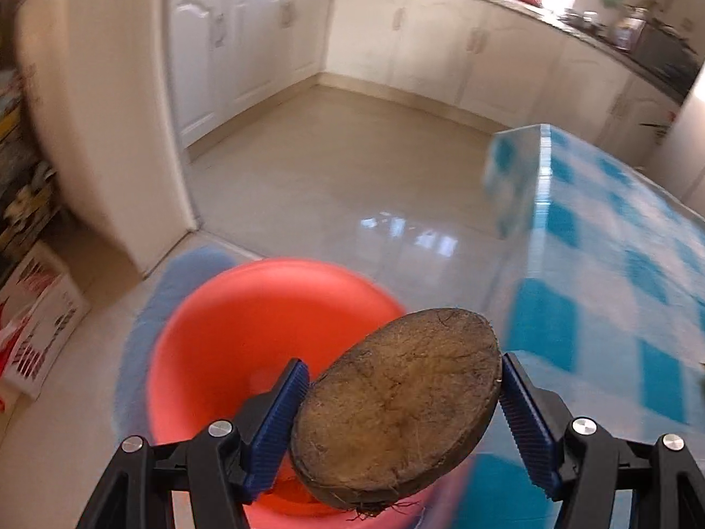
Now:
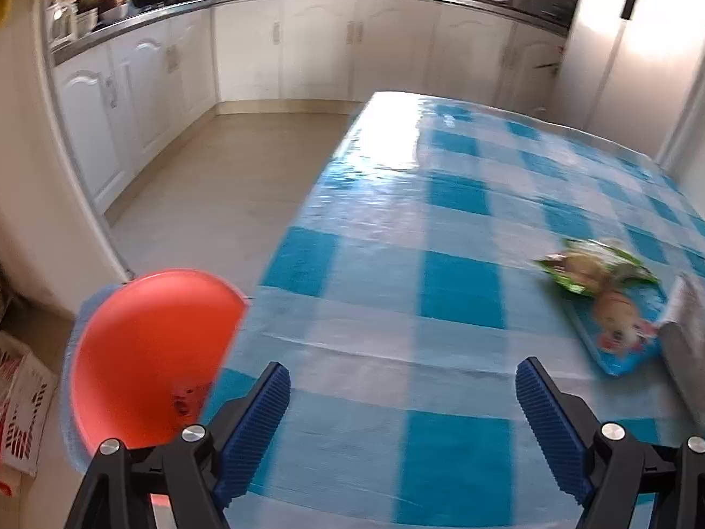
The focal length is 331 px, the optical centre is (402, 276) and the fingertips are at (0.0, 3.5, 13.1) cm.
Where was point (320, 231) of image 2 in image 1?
[564, 295]
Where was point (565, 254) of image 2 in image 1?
out of view
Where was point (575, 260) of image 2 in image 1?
out of view
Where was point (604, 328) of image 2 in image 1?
out of view
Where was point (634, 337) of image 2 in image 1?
out of view
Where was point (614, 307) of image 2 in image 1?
out of view
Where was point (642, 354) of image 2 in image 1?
out of view
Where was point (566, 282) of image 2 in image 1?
out of view
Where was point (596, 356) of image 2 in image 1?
out of view
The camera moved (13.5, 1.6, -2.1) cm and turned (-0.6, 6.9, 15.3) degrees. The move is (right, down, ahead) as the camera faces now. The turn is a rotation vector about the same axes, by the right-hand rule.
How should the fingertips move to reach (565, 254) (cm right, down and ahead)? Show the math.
Match in image 1: out of view, so can't triangulate
Depth: about 22.4 cm
Right of the camera: about 12.0 cm
Down from the camera: about -1.6 cm
From the fingertips = (right, down, depth) - fingertips = (12.0, -1.6, 22.4) - (0.0, 3.5, 13.1) = (12.0, -5.1, 9.3) cm
Is that point where the fingertips would close? no
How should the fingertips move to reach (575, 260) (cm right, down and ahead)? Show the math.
Match in image 1: out of view, so can't triangulate
Depth: about 21.5 cm
Right of the camera: about 12.4 cm
Down from the camera: about -1.1 cm
From the fingertips = (right, down, depth) - fingertips = (12.4, -1.1, 21.5) - (0.0, 3.5, 13.1) = (12.4, -4.6, 8.4) cm
Is that point where the fingertips would close? no
